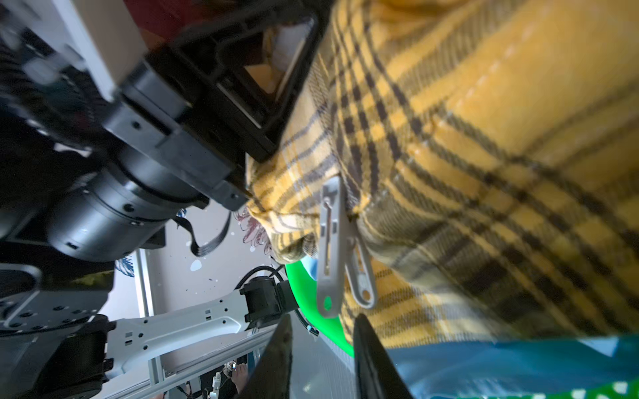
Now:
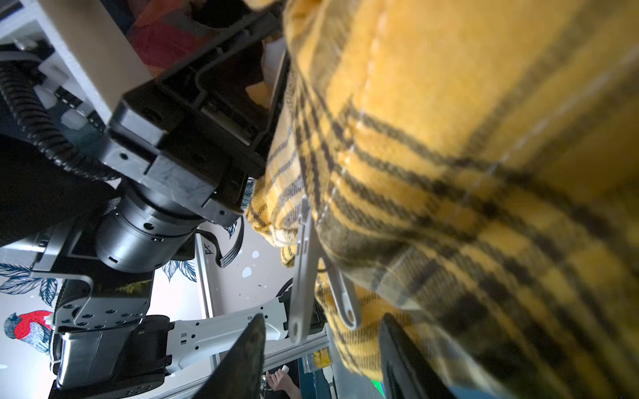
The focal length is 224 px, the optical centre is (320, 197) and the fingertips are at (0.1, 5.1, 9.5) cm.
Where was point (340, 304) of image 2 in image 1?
[354, 284]
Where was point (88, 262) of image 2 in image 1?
[35, 248]
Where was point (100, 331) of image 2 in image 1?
[34, 333]
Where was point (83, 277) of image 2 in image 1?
[25, 267]
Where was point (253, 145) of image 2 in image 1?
[264, 129]
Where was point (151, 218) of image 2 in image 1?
[134, 199]
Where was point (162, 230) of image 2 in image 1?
[143, 213]
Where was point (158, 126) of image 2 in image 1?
[182, 97]
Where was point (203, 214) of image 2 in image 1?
[212, 196]
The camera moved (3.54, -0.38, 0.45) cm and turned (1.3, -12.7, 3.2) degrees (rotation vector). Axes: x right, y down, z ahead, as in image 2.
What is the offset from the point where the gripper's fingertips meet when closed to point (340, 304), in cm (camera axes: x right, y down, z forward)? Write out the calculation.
Same point in image 1: (354, 284)
Lens distortion: small
Corrected for the turn = (354, 284) rotated by (-1.3, 12.7, -3.2) degrees = (414, 292)
Disparity in x = 414 − 340 = 74 px
Pixels from centre = 414 − 320 = 94 px
Depth = (focal length × move right − pixels from centre × move ahead) ÷ disparity = (224 × 3.54 − 94 × 0.45) ÷ 74 = (792.96 − 42.3) ÷ 74 = 750.66 ÷ 74 = 10.1 cm
Right of the camera ≈ 0.9 cm
Down from the camera ≈ 4.5 cm
Offset = (right, down, depth) − fingertips = (0.9, 4.5, 10.1) − (0.1, 5.1, 9.5) = (0.8, -0.6, 0.6) cm
Between the fingers? maybe
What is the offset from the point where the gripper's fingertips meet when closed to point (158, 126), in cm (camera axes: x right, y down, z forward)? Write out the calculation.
Same point in image 1: (182, 97)
Lens distortion: small
Corrected for the turn = (182, 97) rotated by (-1.3, 12.7, -3.2) degrees = (240, 118)
Disparity in x = 240 − 158 = 82 px
Pixels from centre = 240 − 320 = -80 px
Depth = (focal length × move right − pixels from centre × move ahead) ÷ disparity = (224 × 3.54 − (-80) × 0.45) ÷ 82 = (792.96 − (-36)) ÷ 82 = 828.96 ÷ 82 = 10.1 cm
Right of the camera ≈ -7.3 cm
Down from the camera ≈ -3.0 cm
Offset = (right, down, depth) − fingertips = (-7.3, -3.0, 10.1) − (0.1, 5.1, 9.5) = (-7.4, -8.1, 0.6) cm
Between the fingers? no
